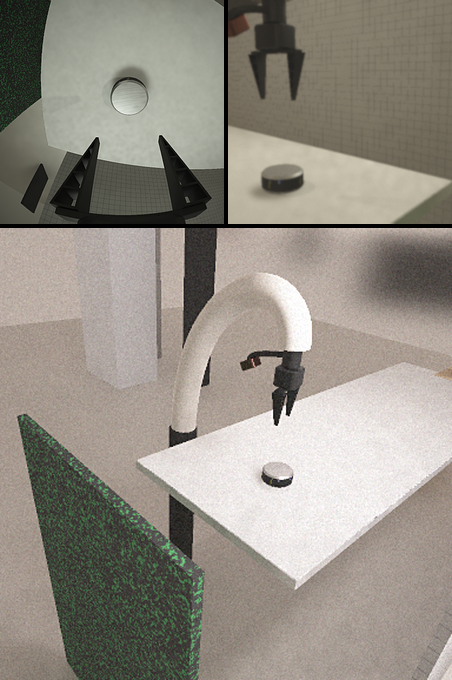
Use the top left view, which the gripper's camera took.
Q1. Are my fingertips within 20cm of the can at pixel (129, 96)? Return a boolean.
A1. True

